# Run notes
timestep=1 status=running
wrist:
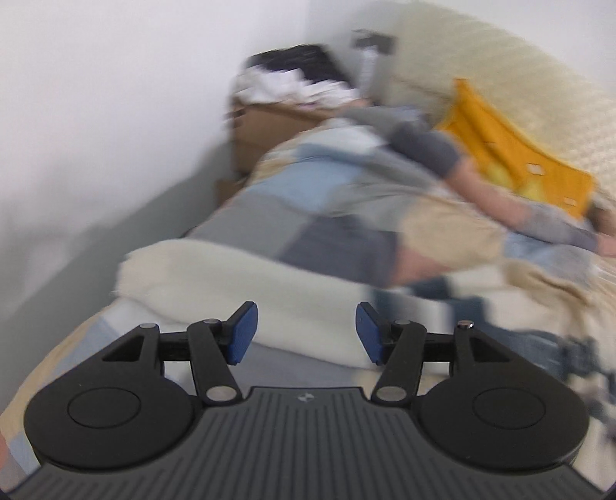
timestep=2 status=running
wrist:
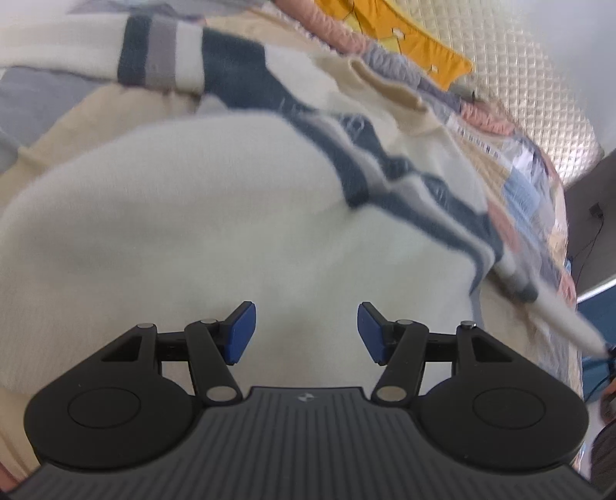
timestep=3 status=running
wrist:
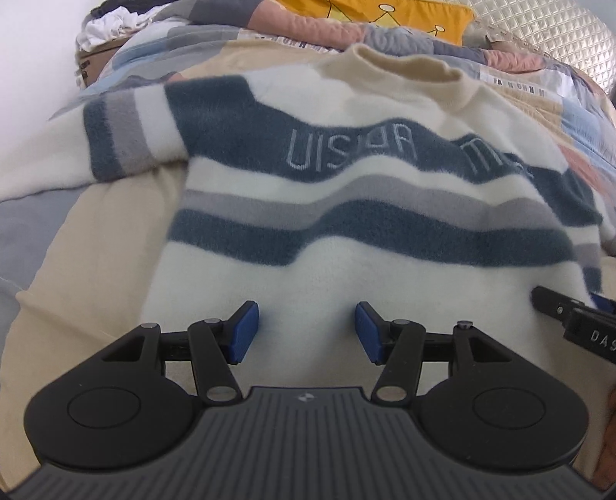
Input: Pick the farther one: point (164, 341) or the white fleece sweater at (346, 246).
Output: The white fleece sweater at (346, 246).
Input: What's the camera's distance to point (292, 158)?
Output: 248 mm.
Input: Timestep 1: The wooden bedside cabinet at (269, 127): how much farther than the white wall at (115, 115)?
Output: 347 mm.
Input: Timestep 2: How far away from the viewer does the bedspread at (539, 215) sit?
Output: 683 mm.
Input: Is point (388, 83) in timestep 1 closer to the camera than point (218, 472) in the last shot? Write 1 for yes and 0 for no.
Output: 0
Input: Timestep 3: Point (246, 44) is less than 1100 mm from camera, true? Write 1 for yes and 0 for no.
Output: 1
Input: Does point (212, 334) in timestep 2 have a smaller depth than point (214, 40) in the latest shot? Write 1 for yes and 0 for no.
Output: 1
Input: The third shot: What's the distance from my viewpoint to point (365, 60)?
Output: 339 mm.
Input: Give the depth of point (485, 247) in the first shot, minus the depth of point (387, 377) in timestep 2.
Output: 440 mm.
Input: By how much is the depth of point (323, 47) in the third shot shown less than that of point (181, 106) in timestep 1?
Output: 251 mm.
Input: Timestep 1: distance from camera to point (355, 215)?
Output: 485 mm.
